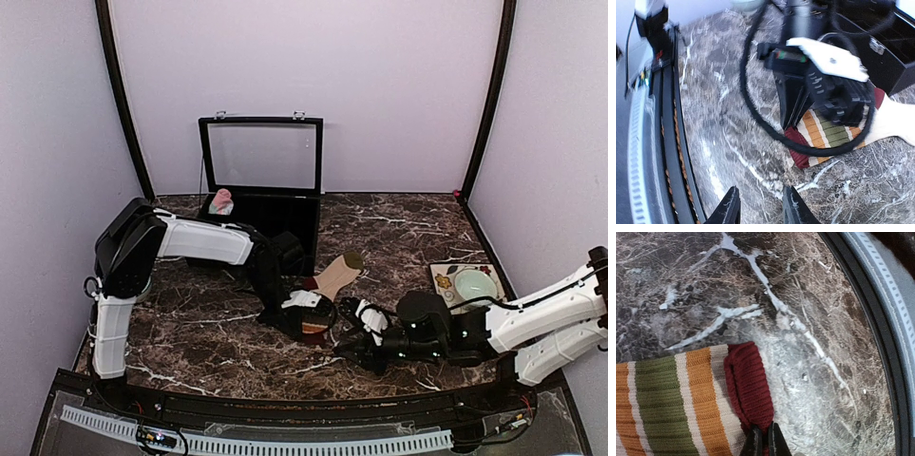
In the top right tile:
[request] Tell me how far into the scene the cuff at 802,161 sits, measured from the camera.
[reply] Depth: 175 millimetres.
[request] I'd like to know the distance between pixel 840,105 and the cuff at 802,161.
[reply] That's roughly 110 millimetres.
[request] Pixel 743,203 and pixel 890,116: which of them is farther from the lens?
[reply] I think pixel 890,116.
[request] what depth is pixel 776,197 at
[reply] Its depth is about 167 millimetres.
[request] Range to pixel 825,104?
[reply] About 87 millimetres from the camera.
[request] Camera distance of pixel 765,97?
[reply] 251 millimetres or so.
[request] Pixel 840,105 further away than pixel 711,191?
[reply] no
